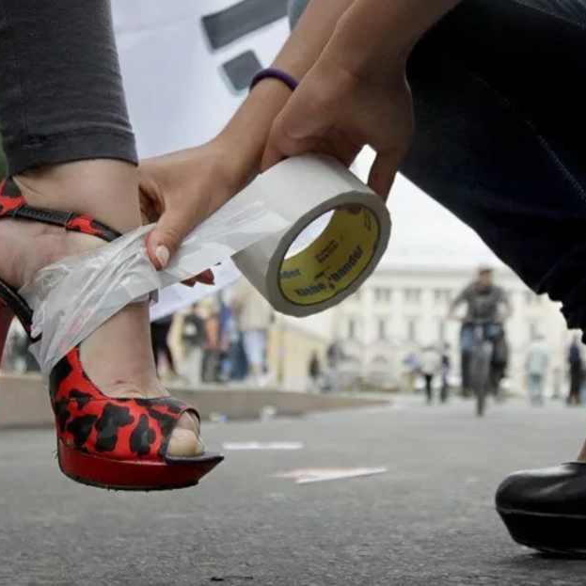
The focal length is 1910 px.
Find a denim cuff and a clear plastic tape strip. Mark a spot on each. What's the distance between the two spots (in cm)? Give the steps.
Denim cuff: at (71, 149), depth: about 130.5 cm
Clear plastic tape strip: at (130, 276), depth: about 126.7 cm
Offset in the image plane: about 9.9 cm
Depth offset = 130.5 - 126.7 = 3.8 cm
Total distance = sqrt(offset in the image plane^2 + depth offset^2) = sqrt(9.9^2 + 3.8^2) = 10.6 cm
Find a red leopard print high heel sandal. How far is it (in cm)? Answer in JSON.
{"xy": [71, 391], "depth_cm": 125.7}
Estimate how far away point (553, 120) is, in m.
1.506
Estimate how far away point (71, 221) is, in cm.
130.2
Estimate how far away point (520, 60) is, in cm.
146.1
